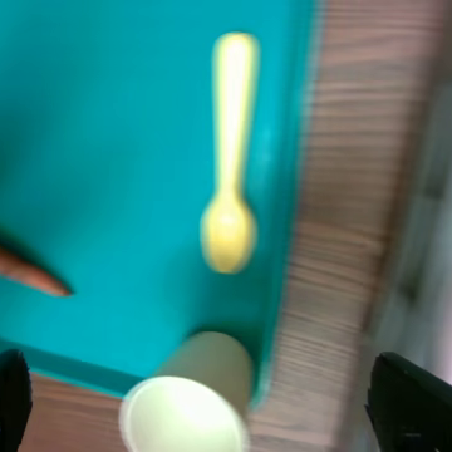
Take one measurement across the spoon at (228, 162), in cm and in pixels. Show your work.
Actual size ≈ 16.0 cm
Endpoints: (227, 273), (231, 33)
Size in the image = √((231 - 227)² + (273 - 33)²) = 240 px
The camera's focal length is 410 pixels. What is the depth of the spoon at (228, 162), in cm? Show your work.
Distance from the camera = focal length × actual size / size in the image = 410 × 16.0 / 240 = 27.3 cm
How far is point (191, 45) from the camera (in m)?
0.278
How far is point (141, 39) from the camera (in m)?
0.288
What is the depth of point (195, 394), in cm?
24.3
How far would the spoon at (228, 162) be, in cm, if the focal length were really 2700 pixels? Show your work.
Distance from the camera = focal length × actual size / size in the image = 2700 × 16.0 / 240 = 180.0 cm
